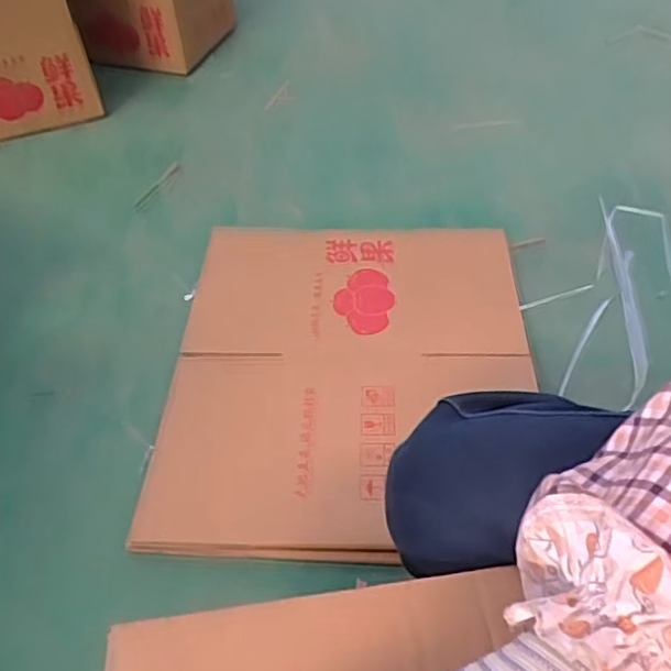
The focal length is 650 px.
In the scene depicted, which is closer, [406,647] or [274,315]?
[406,647]

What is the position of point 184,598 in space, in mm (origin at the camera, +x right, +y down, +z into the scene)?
(-176, 307, 763)

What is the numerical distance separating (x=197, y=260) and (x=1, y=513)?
19.09 inches

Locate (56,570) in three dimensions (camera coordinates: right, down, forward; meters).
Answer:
(-0.327, 0.275, 0.768)

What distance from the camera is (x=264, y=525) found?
2.488 feet

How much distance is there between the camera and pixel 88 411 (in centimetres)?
89.6

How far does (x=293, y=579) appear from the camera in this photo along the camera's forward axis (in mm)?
765

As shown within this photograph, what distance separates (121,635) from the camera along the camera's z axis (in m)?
0.374

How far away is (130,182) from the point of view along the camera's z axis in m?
1.294

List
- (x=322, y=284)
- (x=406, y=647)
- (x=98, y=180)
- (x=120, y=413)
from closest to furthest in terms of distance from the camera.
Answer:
(x=406, y=647) → (x=120, y=413) → (x=322, y=284) → (x=98, y=180)

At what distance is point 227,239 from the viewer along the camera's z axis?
1.114m

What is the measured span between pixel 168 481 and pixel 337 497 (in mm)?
207

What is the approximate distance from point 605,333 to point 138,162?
0.977 meters

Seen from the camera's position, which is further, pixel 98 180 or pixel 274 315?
pixel 98 180

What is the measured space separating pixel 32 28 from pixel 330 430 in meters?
0.989

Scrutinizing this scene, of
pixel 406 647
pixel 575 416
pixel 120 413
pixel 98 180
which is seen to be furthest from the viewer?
pixel 98 180

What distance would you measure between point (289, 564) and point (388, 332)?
0.354 meters

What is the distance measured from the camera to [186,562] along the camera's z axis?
2.509ft

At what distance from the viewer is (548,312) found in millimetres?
1005

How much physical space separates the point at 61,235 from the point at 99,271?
11.0 cm

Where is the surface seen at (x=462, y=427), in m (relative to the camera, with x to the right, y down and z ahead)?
(0.084, 0.060, 0.431)

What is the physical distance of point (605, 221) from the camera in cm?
112.5

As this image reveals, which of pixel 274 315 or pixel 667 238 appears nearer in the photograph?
pixel 274 315
